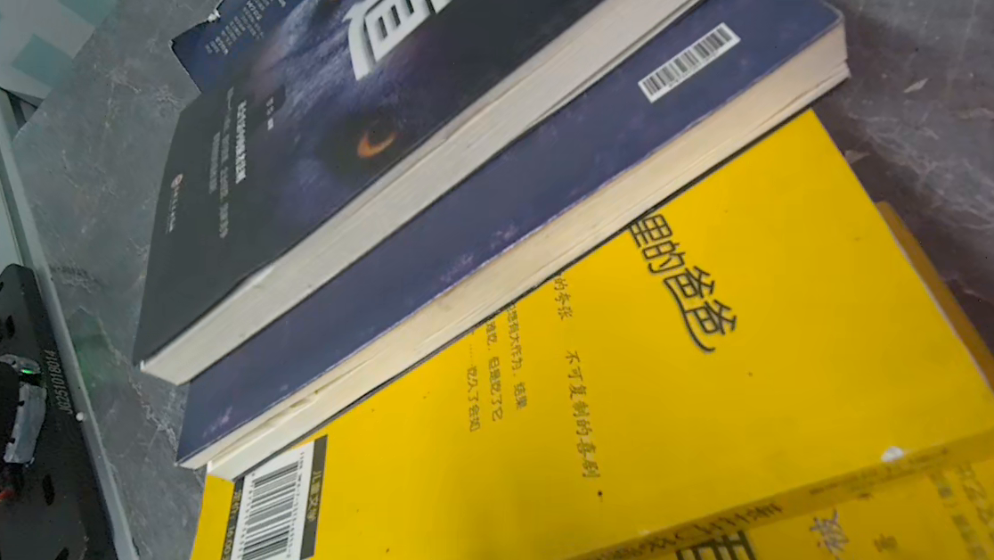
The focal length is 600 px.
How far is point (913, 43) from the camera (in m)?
0.171
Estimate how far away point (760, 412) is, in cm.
11.9
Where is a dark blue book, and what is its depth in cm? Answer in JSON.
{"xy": [751, 54], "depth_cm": 14.2}
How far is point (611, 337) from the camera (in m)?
0.145
